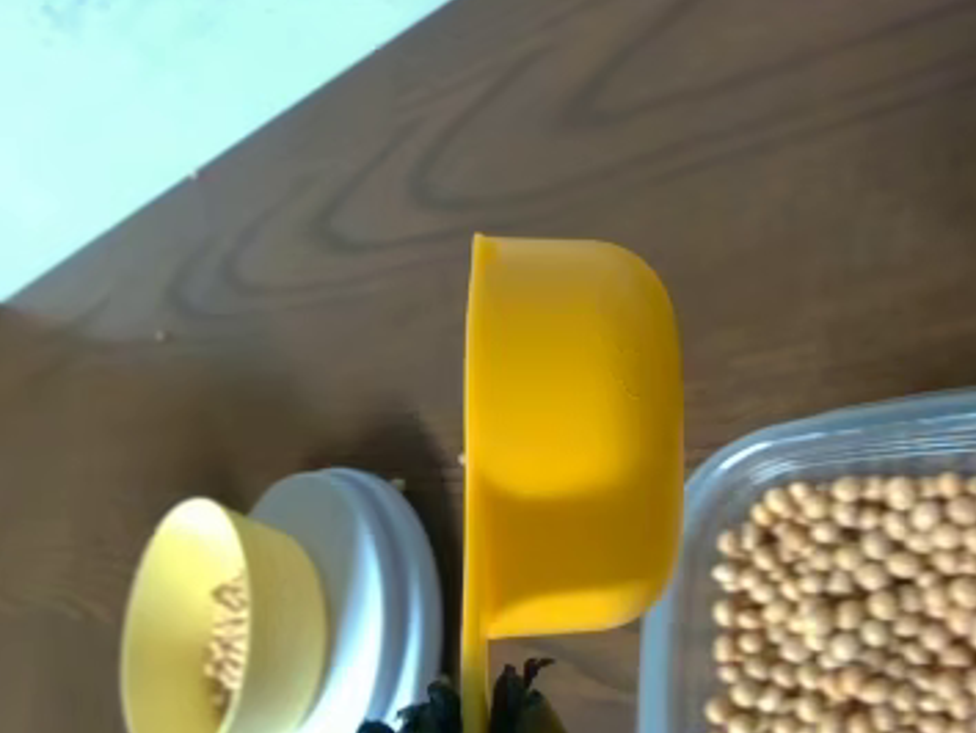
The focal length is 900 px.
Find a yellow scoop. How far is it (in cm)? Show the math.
Location: (569, 356)
Endpoints: (466, 488), (678, 493)
Apparent span = sqrt((678 - 466)**2 + (493 - 488)**2) = 212 px
Physical span ~ 2.6 cm
Depth = focal length * physical span / apparent span = 900 * 2.6 / 212 = 11.0 cm
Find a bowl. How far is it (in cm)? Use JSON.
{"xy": [208, 549], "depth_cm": 42.7}
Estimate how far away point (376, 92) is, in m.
0.519
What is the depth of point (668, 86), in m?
0.353
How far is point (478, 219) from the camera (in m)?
0.425
